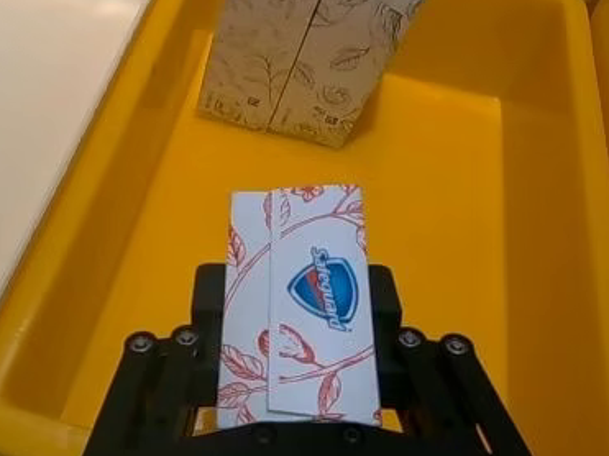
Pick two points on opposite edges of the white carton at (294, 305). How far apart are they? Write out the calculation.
Real size: about 3.4 cm
Endpoints: (224, 307), (370, 304)
Size in the image = sqrt((370 - 224)^2 + (307 - 304)^2) = 146 px
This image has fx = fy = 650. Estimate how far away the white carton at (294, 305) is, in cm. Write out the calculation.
Distance from the camera = focal length * real size / size in the image = 650 * 3.4 / 146 = 15.1 cm
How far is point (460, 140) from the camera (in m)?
0.321
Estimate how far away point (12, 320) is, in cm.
17.0
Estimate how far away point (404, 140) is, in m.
0.317
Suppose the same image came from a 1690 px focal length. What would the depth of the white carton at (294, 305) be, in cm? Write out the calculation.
Distance from the camera = focal length * real size / size in the image = 1690 * 3.4 / 146 = 39.4 cm
